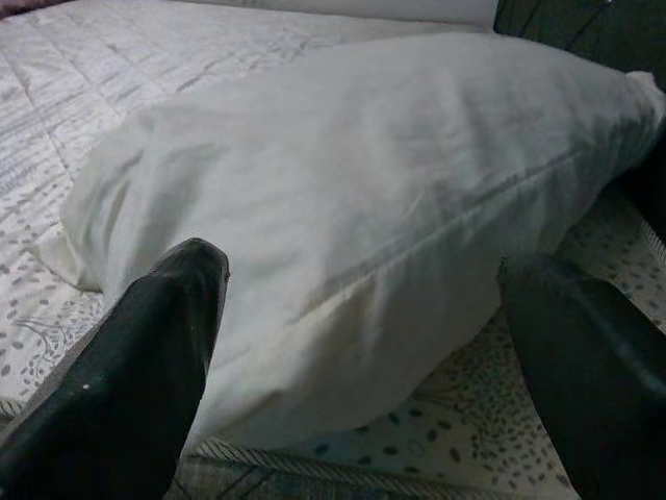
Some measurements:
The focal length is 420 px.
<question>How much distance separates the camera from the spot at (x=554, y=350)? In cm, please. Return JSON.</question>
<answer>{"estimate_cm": 8}</answer>
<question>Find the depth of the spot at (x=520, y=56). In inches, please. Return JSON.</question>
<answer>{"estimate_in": 15}</answer>
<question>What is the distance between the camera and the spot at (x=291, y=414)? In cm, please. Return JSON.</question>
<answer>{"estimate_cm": 15}</answer>
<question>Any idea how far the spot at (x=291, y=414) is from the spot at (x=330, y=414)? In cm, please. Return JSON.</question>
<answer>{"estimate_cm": 2}</answer>
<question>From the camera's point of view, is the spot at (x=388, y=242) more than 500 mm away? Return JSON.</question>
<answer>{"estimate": false}</answer>
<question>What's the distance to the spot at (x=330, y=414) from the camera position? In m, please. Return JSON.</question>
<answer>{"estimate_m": 0.17}</answer>
